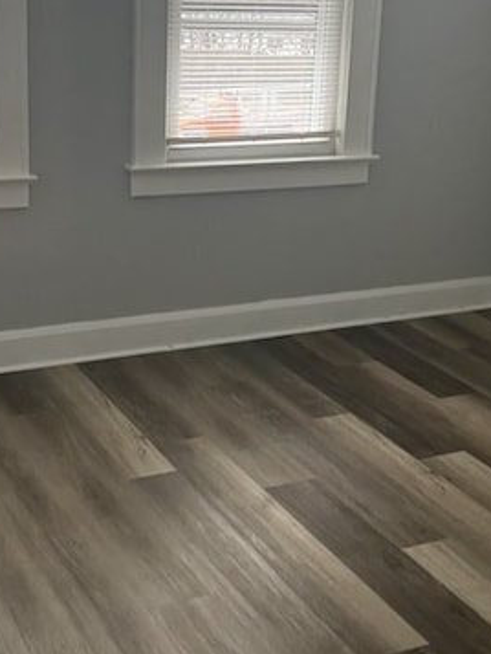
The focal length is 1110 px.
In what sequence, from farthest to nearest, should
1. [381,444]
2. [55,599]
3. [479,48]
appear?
[479,48]
[381,444]
[55,599]

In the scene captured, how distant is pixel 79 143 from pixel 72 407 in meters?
0.93

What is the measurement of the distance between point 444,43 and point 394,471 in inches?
76.4

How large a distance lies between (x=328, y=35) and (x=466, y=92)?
0.71 meters

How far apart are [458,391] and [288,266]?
2.83 feet

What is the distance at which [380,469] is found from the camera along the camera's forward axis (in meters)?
3.39

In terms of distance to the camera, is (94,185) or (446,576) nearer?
(446,576)

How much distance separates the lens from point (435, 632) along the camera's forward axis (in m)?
2.61

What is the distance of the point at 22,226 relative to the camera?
3.87 meters

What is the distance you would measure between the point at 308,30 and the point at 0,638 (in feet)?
8.42

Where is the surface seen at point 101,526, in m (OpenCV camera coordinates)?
(-0.38, 0.53, 3.00)

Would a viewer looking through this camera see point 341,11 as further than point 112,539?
Yes

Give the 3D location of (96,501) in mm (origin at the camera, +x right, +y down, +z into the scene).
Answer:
(-417, 482, 3123)

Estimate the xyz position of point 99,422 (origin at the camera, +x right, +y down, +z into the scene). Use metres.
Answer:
(-0.47, 0.30, 3.61)

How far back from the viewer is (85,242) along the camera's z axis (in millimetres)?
3996

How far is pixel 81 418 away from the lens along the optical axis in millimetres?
3628

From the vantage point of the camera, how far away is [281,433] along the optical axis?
3.61m

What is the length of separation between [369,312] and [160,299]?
955 millimetres

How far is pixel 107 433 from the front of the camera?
3.54 metres

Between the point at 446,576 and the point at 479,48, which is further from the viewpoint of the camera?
the point at 479,48

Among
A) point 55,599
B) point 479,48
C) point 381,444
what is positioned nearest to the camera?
point 55,599

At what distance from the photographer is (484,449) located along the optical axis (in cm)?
356

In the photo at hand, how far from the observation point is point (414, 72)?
442cm
